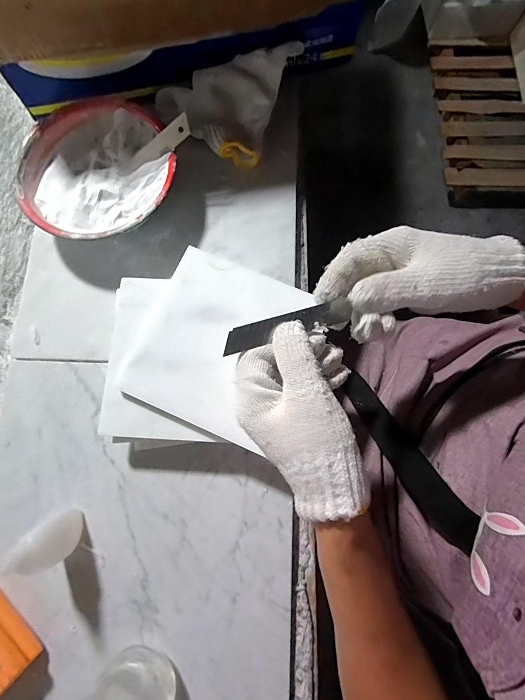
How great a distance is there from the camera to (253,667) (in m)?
0.290

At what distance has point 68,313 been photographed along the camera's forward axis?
0.362 m

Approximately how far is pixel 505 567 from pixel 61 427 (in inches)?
14.96

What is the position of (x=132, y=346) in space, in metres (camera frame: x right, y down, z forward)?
(-0.120, -0.003, 0.305)

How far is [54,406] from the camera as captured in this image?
341mm

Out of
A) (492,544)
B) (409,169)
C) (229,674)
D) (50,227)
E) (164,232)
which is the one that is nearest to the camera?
(492,544)

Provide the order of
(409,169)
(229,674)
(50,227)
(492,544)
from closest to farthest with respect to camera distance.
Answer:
1. (492,544)
2. (229,674)
3. (50,227)
4. (409,169)

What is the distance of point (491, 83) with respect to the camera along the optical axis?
121.7 cm

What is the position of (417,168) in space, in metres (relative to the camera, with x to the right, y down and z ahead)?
(0.592, -0.694, 1.258)

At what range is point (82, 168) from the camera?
1.185 feet

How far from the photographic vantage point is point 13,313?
37.5cm

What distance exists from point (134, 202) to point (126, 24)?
0.168m

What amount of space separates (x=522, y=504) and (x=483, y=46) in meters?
1.750

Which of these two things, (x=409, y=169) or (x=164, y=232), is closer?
(x=164, y=232)

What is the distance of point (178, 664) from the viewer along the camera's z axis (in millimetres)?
292

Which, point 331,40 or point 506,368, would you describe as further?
point 331,40

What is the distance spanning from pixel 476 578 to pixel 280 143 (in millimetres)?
452

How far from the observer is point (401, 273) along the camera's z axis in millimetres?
230

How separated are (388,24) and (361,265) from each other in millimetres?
1623

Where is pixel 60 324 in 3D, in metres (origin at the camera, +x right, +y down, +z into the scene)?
(-0.220, -0.028, 0.358)

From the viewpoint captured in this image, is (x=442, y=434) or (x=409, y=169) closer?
(x=442, y=434)

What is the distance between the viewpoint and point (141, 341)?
0.304m

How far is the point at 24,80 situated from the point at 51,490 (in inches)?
17.22
